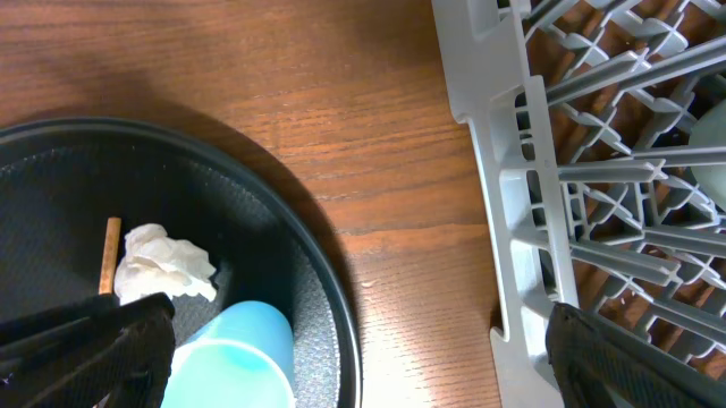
1. If objects in the photo were listed from top to bottom, which of the blue cup or the tissue would come earlier?
A: the blue cup
B: the tissue
B
2. To centre the tissue by trimming the frame, which side should I trim, left or right?
A: right
B: left
A
